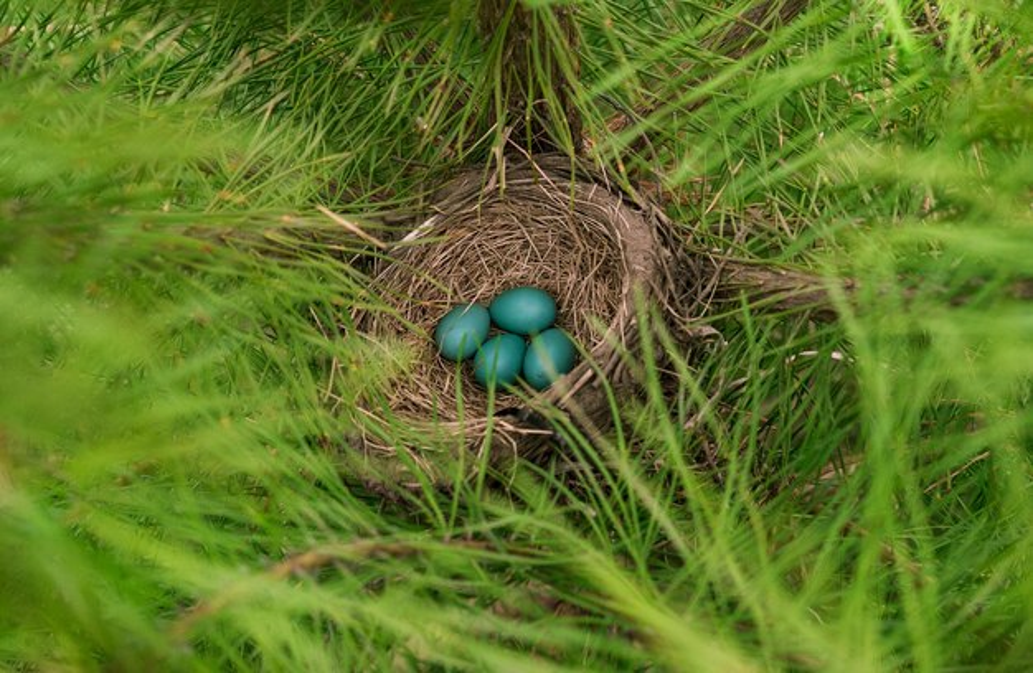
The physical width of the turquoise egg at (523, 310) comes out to 2 centimetres.
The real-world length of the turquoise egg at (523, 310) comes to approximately 3 centimetres.
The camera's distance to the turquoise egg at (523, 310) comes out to 70 centimetres.
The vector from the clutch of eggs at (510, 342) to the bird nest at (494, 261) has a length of 4 centimetres.
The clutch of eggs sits 70 centimetres from the camera.
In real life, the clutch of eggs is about 6 centimetres long.
